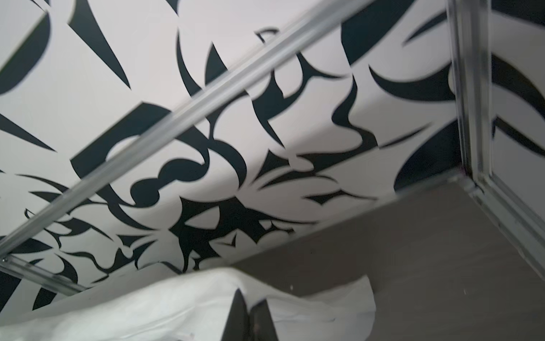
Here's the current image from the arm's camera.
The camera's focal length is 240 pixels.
the point at (x=323, y=231) minus the point at (x=316, y=145) depth (millimetres) = 138
the point at (x=300, y=333) camera distance (millimetres) = 129
the point at (x=417, y=24) camera depth (millimetres) = 356
the point at (x=242, y=119)-the point at (x=379, y=196) closer to camera = point at (x=242, y=119)
the point at (x=278, y=65) range from camera (millimetres) = 372
